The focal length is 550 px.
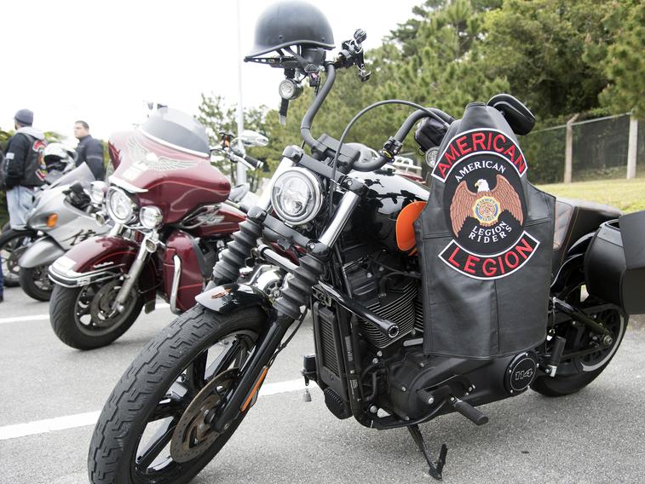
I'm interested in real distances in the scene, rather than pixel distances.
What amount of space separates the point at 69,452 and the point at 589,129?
56.5 ft

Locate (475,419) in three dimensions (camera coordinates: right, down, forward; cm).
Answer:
(59, 69, 213)

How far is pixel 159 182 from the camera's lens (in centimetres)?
368

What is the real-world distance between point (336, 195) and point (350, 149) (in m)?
0.19

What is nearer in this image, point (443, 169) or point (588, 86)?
point (443, 169)

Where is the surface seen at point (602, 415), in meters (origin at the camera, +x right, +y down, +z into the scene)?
(1.42, 0.88, 2.76)

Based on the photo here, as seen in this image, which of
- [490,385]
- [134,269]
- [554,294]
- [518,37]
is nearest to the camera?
[490,385]

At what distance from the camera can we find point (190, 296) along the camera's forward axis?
3.79 m

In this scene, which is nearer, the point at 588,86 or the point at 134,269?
the point at 134,269

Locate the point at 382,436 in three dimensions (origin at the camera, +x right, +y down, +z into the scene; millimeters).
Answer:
(281, 915, 2598)

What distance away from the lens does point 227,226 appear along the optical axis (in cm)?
429

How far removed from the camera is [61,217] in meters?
5.39

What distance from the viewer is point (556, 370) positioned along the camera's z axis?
2.74 meters

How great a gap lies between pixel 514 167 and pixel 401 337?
818 mm

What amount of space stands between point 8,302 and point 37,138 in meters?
2.25

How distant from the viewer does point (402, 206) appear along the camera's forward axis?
2.12 meters

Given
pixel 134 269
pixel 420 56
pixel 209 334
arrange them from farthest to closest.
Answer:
1. pixel 420 56
2. pixel 134 269
3. pixel 209 334

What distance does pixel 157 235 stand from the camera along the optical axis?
3.75 metres

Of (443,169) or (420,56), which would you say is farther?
(420,56)

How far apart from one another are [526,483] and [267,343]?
1180 mm

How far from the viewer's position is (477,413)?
2.15 metres

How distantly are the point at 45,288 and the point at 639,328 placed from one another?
5548 millimetres

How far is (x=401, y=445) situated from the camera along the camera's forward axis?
2510mm
